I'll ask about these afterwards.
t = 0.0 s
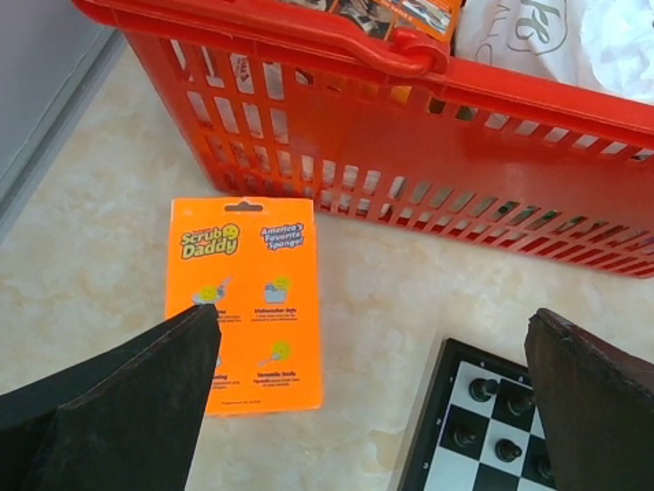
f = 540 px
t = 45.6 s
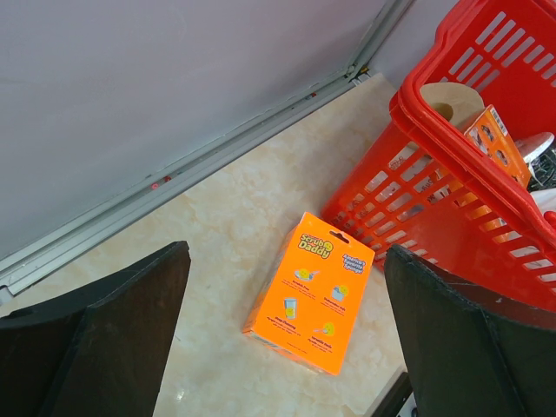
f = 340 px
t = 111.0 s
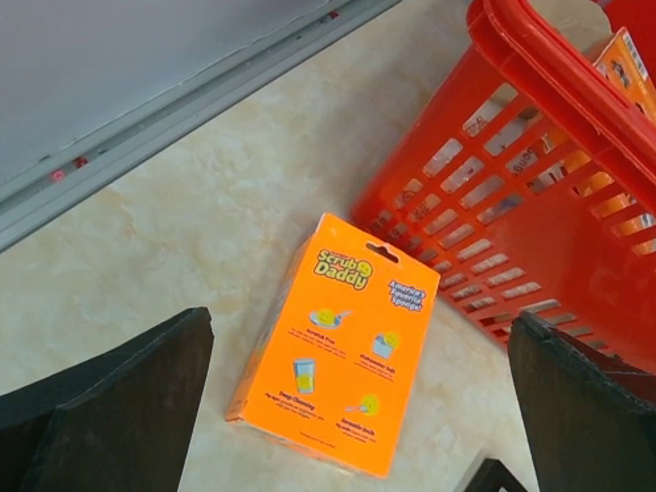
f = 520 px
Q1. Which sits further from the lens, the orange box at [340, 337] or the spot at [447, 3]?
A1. the spot at [447, 3]

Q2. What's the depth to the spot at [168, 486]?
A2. ~12.1 cm

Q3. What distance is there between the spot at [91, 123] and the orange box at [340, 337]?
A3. ~25.4 cm

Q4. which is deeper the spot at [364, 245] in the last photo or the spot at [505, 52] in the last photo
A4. the spot at [364, 245] in the last photo

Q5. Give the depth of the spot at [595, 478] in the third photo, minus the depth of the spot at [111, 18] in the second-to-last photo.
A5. -14.9 cm

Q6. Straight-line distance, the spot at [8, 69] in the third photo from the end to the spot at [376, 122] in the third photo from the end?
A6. ~33.4 cm

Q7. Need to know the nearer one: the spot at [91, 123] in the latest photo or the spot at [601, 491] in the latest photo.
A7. the spot at [601, 491] in the latest photo

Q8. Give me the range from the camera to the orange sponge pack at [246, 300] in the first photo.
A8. ~36.9 cm

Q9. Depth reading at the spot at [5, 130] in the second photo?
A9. ~24.9 cm

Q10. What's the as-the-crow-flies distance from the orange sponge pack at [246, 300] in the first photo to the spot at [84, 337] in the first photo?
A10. ~12.5 cm

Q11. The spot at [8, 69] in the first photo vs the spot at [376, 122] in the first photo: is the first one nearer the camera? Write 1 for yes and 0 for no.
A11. 0

